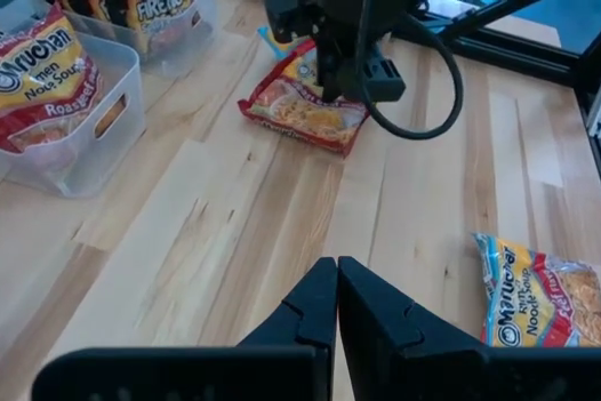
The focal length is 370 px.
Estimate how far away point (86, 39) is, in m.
0.357
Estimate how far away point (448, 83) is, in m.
0.542
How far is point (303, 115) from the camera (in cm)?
41.2
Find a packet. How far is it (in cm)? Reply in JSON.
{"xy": [546, 313], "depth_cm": 31.0}
